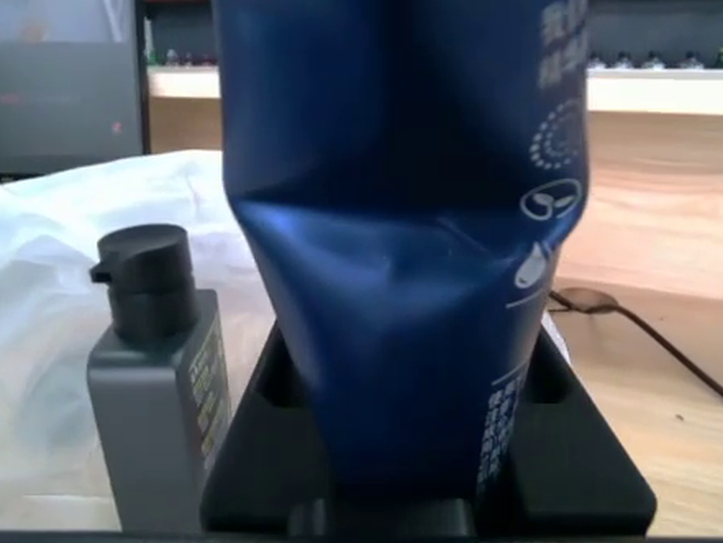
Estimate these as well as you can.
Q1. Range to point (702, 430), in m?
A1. 0.301 meters

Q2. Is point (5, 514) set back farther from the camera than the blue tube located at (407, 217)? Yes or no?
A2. yes

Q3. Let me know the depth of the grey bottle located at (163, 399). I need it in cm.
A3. 18.6 centimeters

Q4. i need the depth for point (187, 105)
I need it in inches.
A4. 18.7 inches

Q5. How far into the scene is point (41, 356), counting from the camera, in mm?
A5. 254 millimeters

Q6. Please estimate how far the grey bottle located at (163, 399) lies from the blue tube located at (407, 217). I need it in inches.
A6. 6.3 inches

